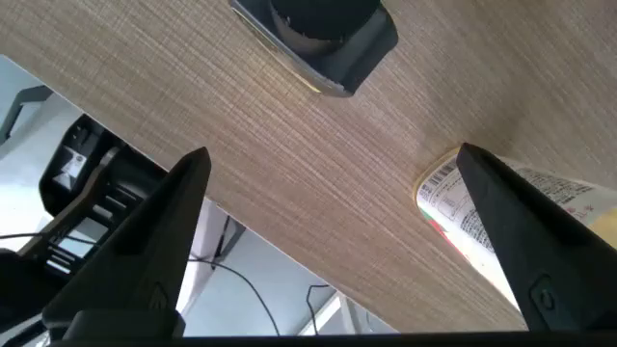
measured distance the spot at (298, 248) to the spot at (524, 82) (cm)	20.1
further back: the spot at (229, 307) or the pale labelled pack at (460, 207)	spot at (229, 307)
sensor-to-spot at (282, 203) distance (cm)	23.2
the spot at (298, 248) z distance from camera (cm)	24.0
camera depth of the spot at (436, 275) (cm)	25.2
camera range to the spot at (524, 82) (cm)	21.9
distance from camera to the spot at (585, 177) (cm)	23.8
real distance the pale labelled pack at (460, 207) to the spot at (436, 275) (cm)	8.9
